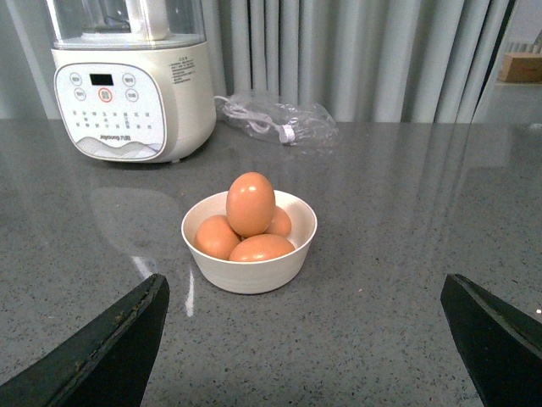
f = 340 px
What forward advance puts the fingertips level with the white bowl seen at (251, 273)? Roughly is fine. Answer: Approx. 121mm.
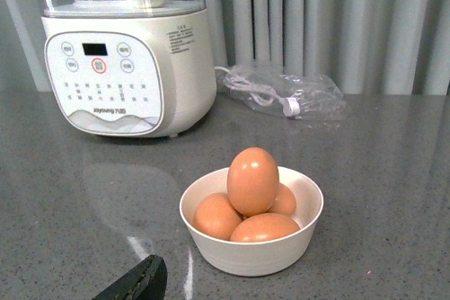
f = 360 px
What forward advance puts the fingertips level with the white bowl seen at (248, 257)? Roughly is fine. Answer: Approx. 122mm.
